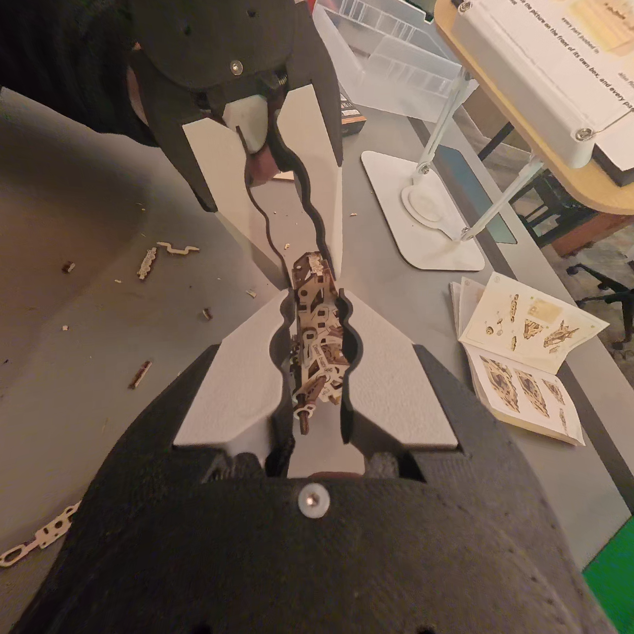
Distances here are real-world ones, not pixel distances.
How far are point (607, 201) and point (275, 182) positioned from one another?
31.1 centimetres

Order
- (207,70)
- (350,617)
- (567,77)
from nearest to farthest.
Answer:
(350,617), (207,70), (567,77)

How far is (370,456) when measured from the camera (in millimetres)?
73

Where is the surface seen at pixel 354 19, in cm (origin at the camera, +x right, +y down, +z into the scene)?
(7.6, -59.7, 53.4)

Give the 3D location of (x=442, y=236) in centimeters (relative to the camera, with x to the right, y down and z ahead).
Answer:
(18.7, -11.9, 39.6)

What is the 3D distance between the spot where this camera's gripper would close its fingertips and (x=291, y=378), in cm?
8.8

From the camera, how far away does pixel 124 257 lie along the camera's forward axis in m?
0.213

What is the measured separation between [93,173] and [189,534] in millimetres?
305

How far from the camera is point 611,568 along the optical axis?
0.765ft

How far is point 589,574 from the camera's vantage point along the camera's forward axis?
0.236 meters

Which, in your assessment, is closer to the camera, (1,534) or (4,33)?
(1,534)

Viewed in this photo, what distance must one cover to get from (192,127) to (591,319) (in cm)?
44.6

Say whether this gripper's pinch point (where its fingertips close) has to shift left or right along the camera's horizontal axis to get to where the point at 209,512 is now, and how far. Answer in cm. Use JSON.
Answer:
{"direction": "left", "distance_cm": 2.0}

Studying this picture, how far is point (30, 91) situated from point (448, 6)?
41.6 centimetres

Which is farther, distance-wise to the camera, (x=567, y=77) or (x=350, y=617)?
(x=567, y=77)

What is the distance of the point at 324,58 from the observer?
133 millimetres

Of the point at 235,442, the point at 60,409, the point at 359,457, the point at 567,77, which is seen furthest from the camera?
the point at 567,77

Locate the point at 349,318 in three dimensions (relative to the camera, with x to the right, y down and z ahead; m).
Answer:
(0.013, 0.001, 0.108)

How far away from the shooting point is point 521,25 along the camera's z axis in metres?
0.263

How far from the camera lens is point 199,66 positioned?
121mm

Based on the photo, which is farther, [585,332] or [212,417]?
[585,332]

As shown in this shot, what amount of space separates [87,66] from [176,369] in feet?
0.664

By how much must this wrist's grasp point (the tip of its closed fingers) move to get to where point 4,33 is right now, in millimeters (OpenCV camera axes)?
(-194, -161, 12)

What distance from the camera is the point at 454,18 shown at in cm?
29.1

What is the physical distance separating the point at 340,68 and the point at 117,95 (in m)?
0.466

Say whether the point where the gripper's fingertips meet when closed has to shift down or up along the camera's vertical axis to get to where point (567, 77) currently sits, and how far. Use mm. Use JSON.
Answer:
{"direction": "up", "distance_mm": 201}

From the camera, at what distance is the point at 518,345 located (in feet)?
1.088
